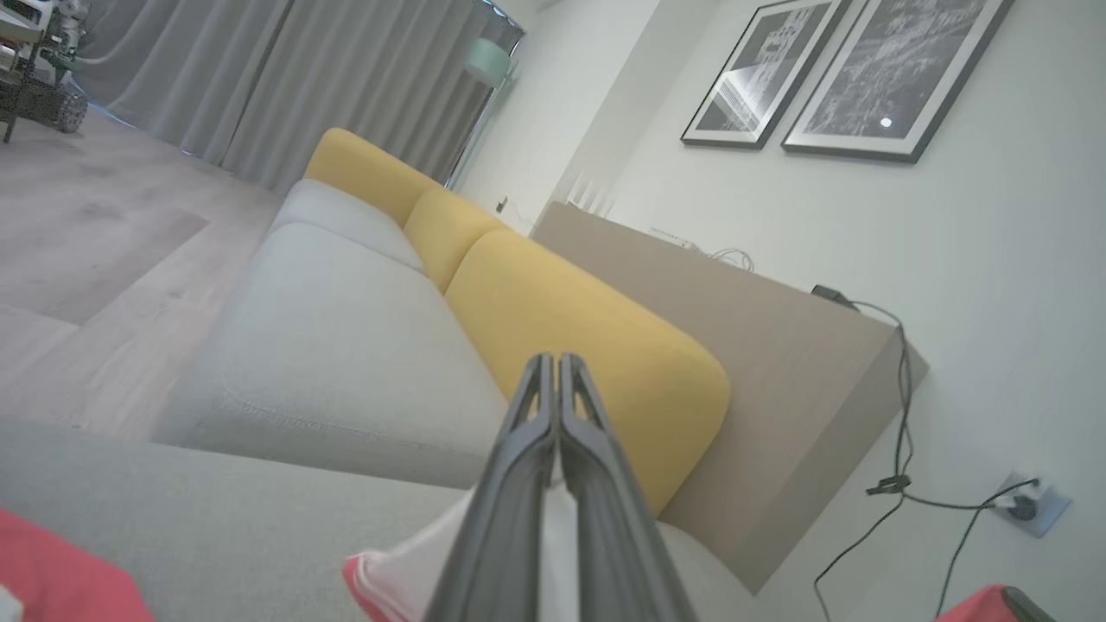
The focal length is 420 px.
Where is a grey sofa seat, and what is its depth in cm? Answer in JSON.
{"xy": [340, 383], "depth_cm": 63.0}
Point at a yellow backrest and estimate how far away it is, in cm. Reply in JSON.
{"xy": [531, 305], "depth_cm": 110.0}
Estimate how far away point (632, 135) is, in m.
2.016
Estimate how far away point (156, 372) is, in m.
0.927
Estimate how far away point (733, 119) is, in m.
1.596
